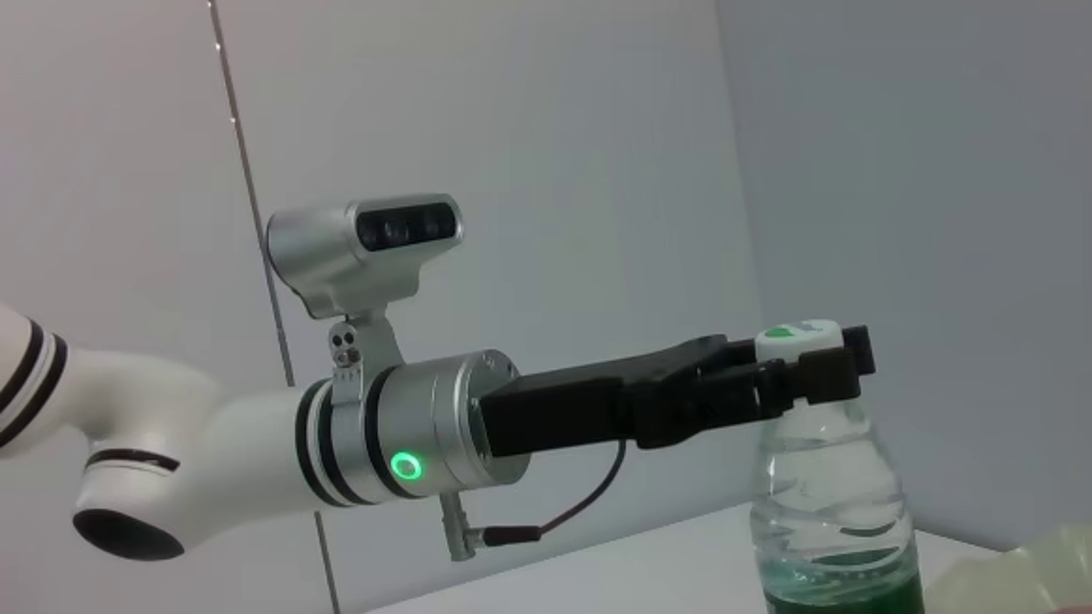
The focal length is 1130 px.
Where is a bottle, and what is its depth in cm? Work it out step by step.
Location: (833, 534)
Edges: (769, 612), (919, 587)
Apparent span = √((919 - 769)² + (612 - 587)²) = 152 px
Actual span ≈ 5.8 cm
Distance = focal length · actual span / apparent span = 1130 · 5.8 / 152 = 43.1 cm
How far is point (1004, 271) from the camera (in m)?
0.694
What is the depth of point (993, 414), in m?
0.732
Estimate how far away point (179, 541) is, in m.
0.531
